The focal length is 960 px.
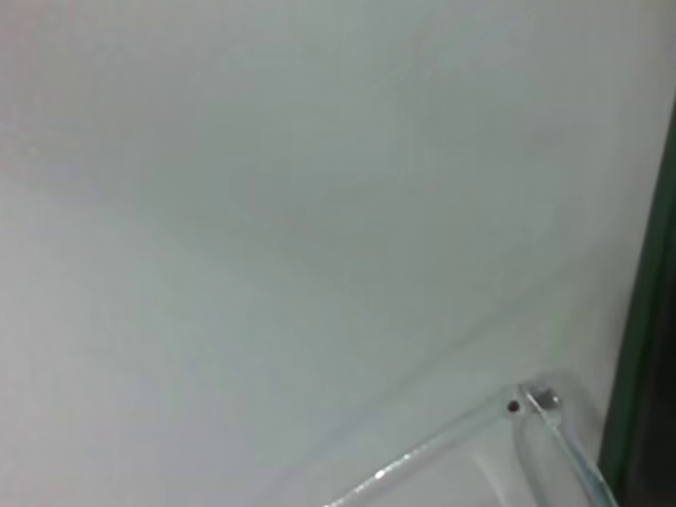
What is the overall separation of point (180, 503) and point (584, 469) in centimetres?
9.1

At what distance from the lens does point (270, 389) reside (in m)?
0.217

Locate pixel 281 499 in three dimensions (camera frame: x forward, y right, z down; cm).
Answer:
(21.5, -1.3, 5.5)

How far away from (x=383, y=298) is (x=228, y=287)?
0.115 ft

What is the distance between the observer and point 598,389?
0.723 ft

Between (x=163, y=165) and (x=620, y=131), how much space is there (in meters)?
0.106

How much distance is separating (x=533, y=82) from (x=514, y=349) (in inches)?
2.46

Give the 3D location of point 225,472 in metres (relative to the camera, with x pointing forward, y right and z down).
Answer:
(0.215, -0.025, 0.049)

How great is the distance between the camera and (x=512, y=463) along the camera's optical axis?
21.8 centimetres

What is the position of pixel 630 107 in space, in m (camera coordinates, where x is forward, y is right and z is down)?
(0.226, 0.068, -0.034)

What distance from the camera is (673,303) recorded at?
21.4 centimetres

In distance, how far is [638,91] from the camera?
22.6 centimetres

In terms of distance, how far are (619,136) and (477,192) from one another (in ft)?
0.118

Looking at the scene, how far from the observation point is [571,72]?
22.6 centimetres

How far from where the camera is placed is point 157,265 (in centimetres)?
21.8

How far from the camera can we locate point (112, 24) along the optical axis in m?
0.222

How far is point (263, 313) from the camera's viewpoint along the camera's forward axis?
0.717 feet
